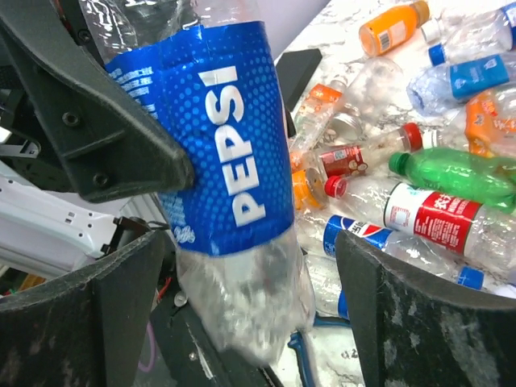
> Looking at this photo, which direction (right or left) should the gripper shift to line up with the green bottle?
right
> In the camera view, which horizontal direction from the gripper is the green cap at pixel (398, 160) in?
right
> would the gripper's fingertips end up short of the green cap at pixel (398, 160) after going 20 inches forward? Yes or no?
no
